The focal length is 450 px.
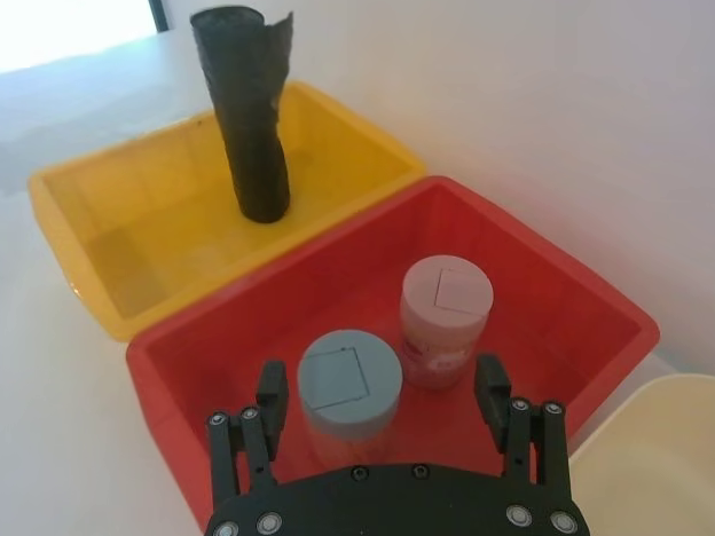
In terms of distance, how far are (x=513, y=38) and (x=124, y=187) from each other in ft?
1.070

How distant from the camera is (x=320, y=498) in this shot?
4.25 inches

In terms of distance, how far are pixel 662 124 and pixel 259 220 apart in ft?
0.989

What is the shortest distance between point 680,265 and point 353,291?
8.88 inches

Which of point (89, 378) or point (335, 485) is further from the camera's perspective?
point (89, 378)

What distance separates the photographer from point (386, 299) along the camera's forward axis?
1.122 feet

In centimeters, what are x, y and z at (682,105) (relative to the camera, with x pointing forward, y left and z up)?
(25.9, -19.0, 9.5)

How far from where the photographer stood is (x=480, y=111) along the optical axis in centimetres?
37.5

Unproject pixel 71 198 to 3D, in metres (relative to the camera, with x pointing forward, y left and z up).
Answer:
(0.350, 0.222, 0.054)

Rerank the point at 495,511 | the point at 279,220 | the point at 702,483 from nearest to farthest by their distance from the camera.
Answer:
the point at 495,511 < the point at 702,483 < the point at 279,220

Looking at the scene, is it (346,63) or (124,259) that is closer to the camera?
(124,259)

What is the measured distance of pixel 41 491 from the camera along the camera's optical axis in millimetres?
254

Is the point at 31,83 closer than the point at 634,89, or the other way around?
the point at 634,89

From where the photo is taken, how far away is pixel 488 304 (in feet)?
0.791

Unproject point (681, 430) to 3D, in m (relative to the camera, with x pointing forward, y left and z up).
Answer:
(0.250, -0.183, -0.092)

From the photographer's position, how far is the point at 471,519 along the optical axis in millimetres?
101

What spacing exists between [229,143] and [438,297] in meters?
0.201

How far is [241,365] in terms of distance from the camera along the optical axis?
303 millimetres

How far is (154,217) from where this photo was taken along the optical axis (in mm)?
400

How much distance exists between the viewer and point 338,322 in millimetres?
329

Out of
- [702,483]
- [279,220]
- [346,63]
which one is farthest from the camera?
[346,63]

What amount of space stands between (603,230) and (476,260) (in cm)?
9.9

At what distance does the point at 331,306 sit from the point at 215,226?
0.445 ft
